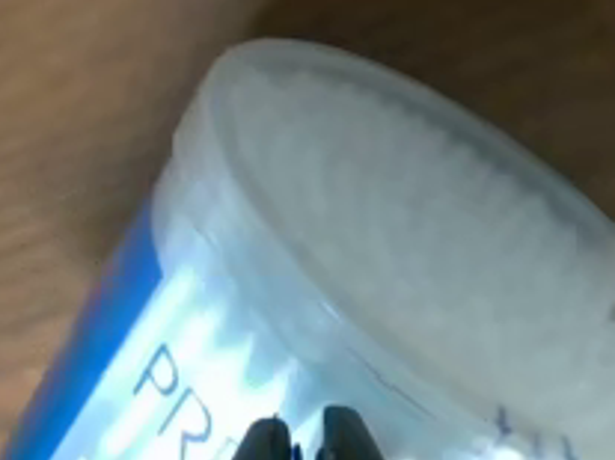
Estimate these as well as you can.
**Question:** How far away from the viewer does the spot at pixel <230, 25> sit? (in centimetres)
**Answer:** 16.6cm

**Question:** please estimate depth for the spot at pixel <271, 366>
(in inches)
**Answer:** 4.4in

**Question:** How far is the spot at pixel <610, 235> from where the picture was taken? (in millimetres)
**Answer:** 160mm

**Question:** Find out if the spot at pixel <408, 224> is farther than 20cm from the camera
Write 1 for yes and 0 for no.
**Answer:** 0

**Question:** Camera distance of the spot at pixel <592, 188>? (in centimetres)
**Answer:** 16.0cm

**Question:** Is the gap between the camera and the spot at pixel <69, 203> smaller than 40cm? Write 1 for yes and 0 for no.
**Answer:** 1

